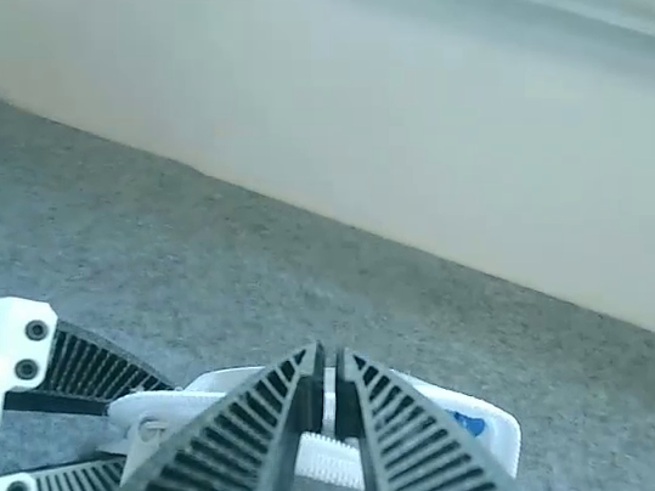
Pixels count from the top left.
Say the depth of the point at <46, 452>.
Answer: 12 inches
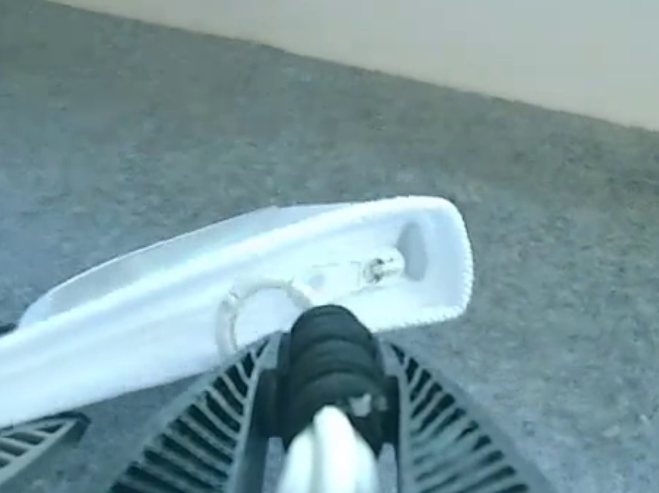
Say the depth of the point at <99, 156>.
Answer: 17 inches
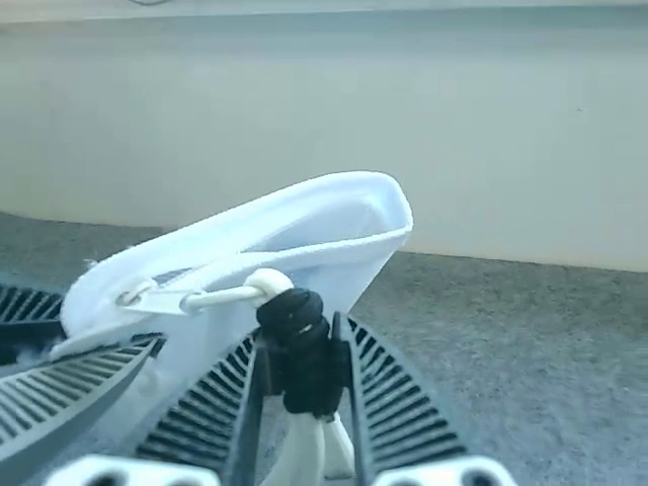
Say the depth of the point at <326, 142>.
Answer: 19 inches
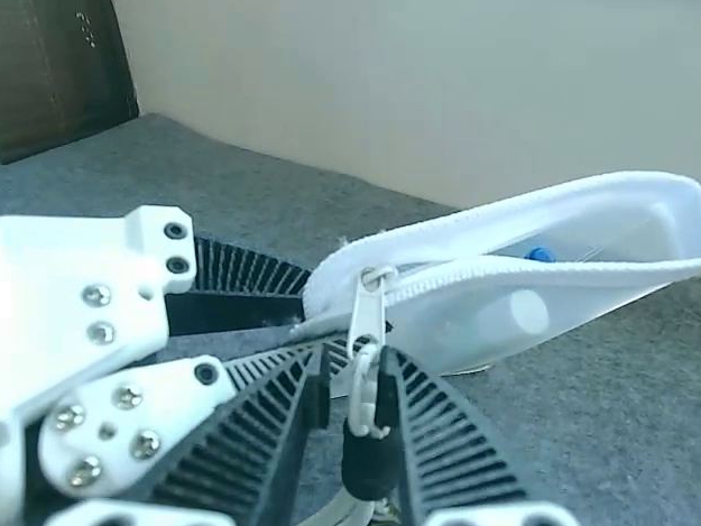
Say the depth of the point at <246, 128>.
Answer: 26 inches
